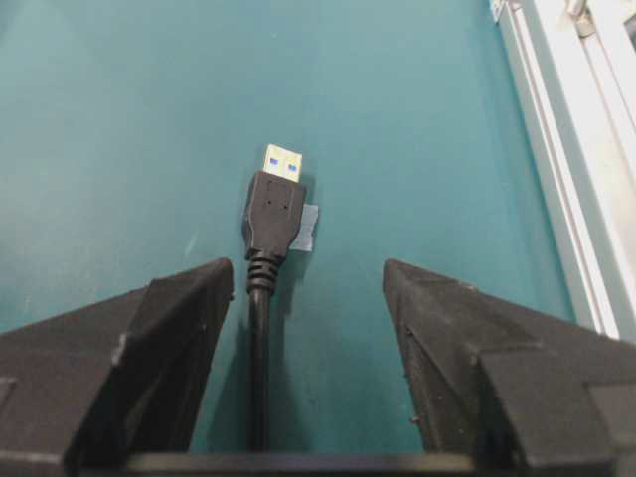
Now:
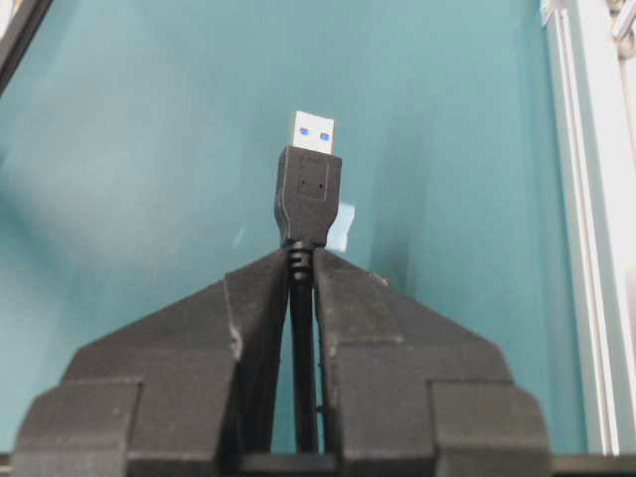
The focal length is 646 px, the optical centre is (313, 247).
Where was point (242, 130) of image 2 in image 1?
[189, 137]
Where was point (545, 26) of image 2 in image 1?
[497, 21]
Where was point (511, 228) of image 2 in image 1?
[489, 217]
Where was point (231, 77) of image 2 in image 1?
[173, 85]
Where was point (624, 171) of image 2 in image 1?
[603, 142]
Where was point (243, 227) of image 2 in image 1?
[194, 234]
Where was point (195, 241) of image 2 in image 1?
[139, 253]
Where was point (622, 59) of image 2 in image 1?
[583, 38]
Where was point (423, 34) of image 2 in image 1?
[375, 36]
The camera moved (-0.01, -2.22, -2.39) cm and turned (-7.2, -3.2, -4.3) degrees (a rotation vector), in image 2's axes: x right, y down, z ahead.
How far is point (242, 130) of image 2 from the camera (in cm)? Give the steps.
Same point in image 1: (189, 137)
Lens distortion: small
Without the rotation = (189, 137) rotated by (7.2, 3.2, 4.3) degrees = (235, 45)
Disparity in y = 45 - 130 = -85 px
Pixels from centre = 45 - 247 = -202 px
Depth = (focal length * move down - pixels from centre * move ahead) / disparity = (646 * (-2.22) - (-202) * (-2.39)) / (-85) = (-1434.12 - 482.78) / (-85) = -1916.9 / (-85) = 22.6 cm
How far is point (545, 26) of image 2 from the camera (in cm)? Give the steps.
Same point in image 1: (497, 21)
Lens distortion: small
Without the rotation = (497, 21) rotated by (7.2, 3.2, 4.3) degrees = (569, -63)
Disparity in y = -63 - 26 = -89 px
Pixels from centre = -63 - 247 = -310 px
Depth = (focal length * move down - pixels from centre * move ahead) / disparity = (646 * (-2.22) - (-310) * (-2.39)) / (-89) = (-1434.12 - 740.9) / (-89) = -2175.02 / (-89) = 24.4 cm
